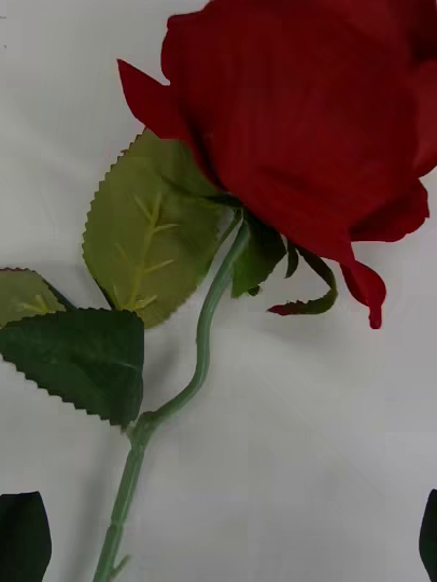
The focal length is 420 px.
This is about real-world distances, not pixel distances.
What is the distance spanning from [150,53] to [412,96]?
86mm

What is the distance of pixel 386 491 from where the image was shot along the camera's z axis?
6.98 inches

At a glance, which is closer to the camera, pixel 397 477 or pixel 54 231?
pixel 54 231

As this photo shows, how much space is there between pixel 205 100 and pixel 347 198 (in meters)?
0.039

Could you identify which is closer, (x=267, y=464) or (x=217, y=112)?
(x=217, y=112)

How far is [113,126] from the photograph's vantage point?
136 millimetres

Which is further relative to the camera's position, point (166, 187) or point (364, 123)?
point (166, 187)

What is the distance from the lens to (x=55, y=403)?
0.149 m

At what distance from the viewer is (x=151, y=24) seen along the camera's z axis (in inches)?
5.21

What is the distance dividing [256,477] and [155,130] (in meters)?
0.133

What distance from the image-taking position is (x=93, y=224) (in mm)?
140

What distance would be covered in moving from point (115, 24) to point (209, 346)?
0.109 m

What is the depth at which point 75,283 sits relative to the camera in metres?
0.143

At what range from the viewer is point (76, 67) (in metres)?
0.132

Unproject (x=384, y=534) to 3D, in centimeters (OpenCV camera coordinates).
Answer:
(7.3, 10.7, 18.1)

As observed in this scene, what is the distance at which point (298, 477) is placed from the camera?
0.556 feet

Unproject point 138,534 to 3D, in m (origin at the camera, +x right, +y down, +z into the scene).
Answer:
(-0.031, 0.095, 0.164)
